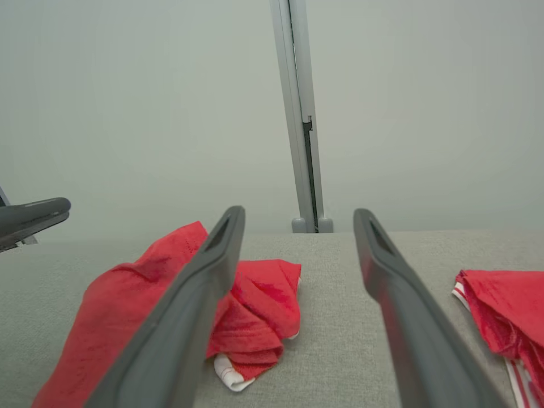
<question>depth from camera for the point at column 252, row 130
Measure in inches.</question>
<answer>25.9</answer>
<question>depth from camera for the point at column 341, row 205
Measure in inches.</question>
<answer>27.0</answer>
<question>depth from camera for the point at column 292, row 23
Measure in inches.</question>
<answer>21.5</answer>
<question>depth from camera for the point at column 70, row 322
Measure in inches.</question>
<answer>13.1</answer>
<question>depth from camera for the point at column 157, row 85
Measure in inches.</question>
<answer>26.3</answer>
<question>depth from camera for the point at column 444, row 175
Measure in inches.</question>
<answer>23.1</answer>
